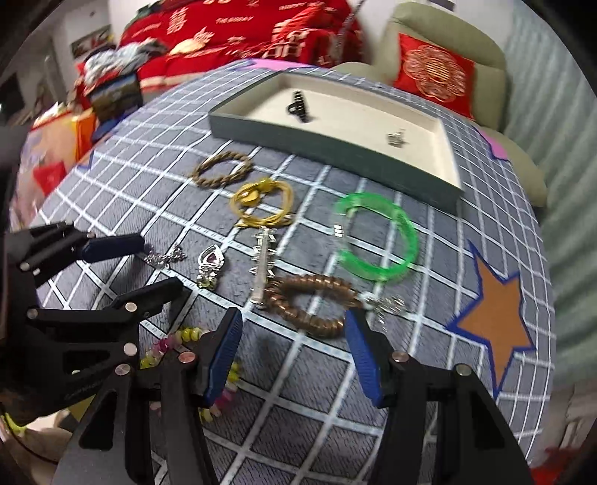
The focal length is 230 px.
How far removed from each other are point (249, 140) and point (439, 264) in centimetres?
23.1

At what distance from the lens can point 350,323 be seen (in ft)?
0.329

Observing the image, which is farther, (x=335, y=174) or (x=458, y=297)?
(x=335, y=174)

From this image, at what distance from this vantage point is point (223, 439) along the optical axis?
104 mm

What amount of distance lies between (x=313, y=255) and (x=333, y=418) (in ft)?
0.381

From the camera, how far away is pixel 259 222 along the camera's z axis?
17.7cm

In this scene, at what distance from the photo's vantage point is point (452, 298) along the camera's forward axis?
6.21 inches

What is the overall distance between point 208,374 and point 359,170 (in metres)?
0.215

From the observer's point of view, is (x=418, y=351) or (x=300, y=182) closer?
(x=418, y=351)

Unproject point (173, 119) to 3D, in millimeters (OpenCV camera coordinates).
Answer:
(-184, -210, 275)

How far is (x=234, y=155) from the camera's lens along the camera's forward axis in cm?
22.0

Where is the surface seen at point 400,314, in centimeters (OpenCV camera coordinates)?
(7.9, 4.3, 15.0)

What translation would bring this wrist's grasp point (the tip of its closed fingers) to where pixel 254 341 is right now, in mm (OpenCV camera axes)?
(-25, 18, 9)

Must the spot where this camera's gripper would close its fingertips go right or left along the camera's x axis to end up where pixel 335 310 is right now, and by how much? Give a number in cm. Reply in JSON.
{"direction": "right", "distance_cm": 2.9}

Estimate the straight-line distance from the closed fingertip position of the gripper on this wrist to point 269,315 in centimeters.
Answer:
2.4

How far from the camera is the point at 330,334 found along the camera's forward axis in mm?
140

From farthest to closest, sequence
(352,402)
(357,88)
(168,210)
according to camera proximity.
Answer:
1. (357,88)
2. (168,210)
3. (352,402)

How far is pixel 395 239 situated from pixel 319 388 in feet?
0.434

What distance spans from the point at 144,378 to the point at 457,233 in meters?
0.267

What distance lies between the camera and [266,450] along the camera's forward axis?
103mm

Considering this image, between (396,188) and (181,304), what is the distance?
8.72 inches

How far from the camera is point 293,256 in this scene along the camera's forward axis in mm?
169

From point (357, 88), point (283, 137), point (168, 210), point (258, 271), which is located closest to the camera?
point (258, 271)

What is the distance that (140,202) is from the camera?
0.626ft

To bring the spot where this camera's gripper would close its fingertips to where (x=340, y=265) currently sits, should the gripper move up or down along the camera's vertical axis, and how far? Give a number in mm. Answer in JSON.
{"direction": "up", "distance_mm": 29}

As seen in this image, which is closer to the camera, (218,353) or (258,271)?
(218,353)

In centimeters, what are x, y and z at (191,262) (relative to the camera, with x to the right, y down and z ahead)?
(-7.7, 0.5, 16.3)
